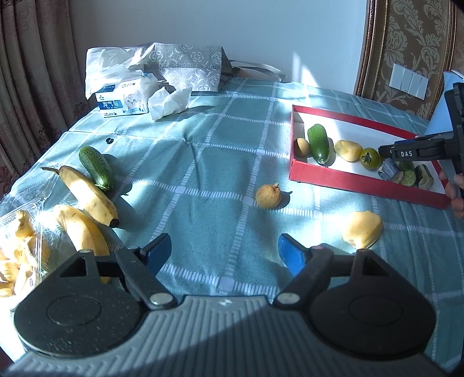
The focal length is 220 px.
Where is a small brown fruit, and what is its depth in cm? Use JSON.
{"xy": [268, 195], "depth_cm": 23.8}
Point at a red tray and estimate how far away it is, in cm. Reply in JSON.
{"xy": [345, 176], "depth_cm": 24.8}
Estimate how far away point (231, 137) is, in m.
0.357
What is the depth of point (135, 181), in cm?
29.1
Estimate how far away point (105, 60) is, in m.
0.386
